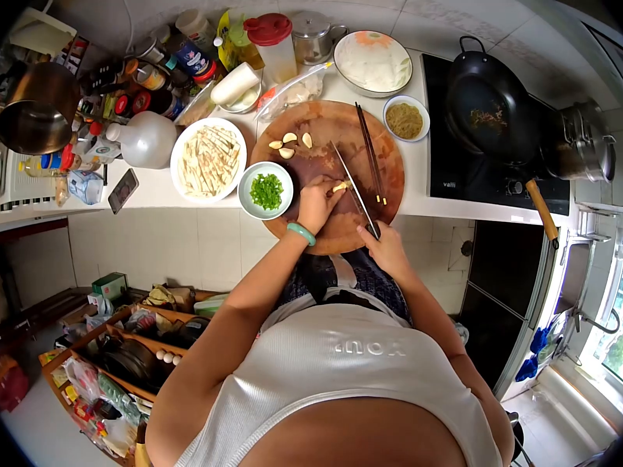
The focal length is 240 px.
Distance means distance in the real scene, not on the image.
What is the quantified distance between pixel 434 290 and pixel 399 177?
51.50 inches

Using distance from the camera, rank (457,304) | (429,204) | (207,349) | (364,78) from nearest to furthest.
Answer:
(207,349) < (364,78) < (429,204) < (457,304)

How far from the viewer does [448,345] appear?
345mm

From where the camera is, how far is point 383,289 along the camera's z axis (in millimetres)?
445

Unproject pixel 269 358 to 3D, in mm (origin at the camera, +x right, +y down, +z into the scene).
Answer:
(-44, 131, 225)

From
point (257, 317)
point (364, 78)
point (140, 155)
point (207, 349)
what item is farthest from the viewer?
point (364, 78)

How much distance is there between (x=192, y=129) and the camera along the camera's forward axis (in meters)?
0.52

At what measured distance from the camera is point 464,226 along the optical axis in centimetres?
147.8

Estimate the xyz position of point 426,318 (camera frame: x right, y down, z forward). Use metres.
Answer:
(0.202, 0.151, 0.370)

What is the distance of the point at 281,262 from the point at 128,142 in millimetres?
464

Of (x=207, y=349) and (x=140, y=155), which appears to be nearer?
(x=207, y=349)

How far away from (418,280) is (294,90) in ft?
1.65

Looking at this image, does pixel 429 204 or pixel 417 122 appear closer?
pixel 417 122

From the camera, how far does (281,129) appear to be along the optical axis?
0.53 meters

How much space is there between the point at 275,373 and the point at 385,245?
301 mm

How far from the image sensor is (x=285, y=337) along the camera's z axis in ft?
0.83

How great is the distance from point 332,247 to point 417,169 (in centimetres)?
31.5

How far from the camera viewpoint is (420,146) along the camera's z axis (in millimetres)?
573

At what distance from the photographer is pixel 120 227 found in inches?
57.14

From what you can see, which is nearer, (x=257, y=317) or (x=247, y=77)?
(x=257, y=317)

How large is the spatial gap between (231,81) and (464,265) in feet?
5.79

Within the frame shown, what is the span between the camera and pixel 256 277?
1.311ft

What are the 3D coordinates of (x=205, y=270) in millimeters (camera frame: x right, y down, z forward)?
(-707, 245, 1474)
